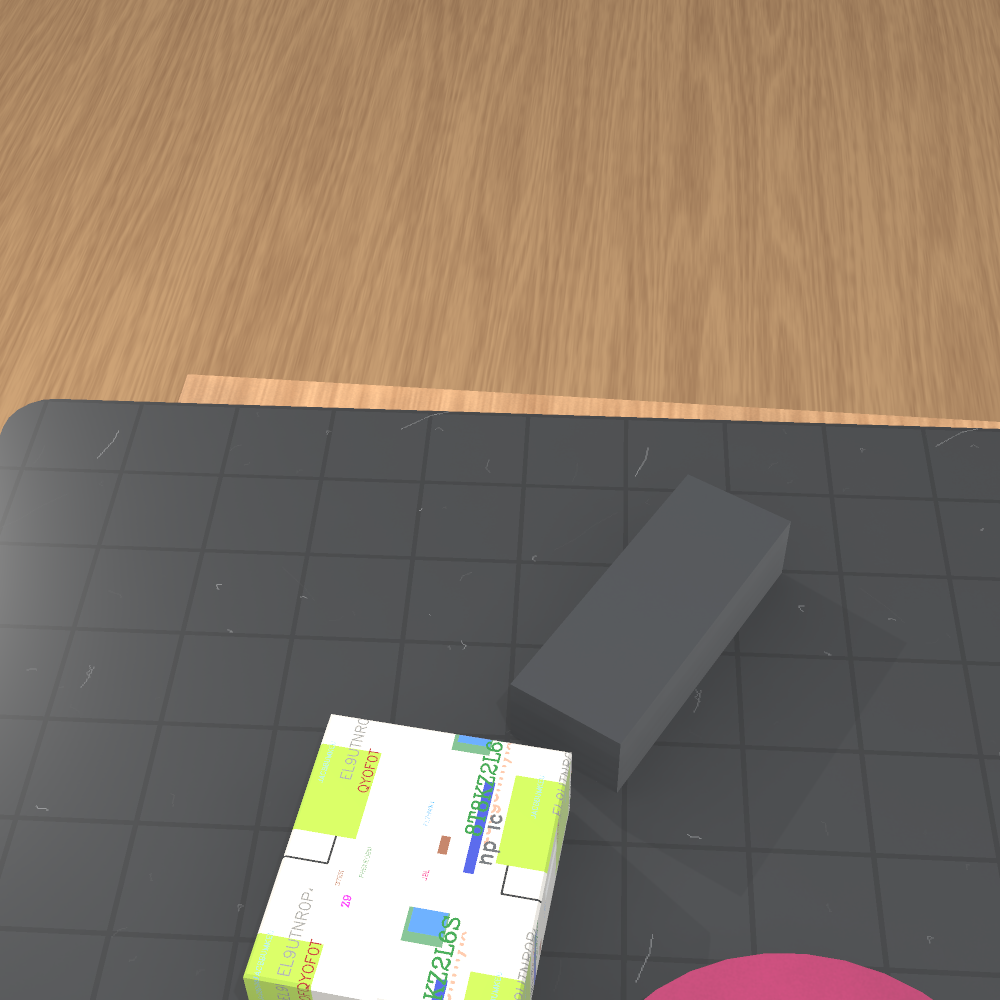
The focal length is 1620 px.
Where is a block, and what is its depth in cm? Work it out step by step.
Location: (648, 631)
Endpoints: (594, 585), (708, 670)
Span in the image = sqrt((708 - 594)**2 + (670 - 585)**2) = 142 px
Actual span ~ 4.4 cm
Depth = focal length * actual span / span in the image = 1620 * 4.4 / 142 = 50.2 cm
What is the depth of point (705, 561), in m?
0.504
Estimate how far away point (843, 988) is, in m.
0.381
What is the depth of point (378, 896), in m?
0.420
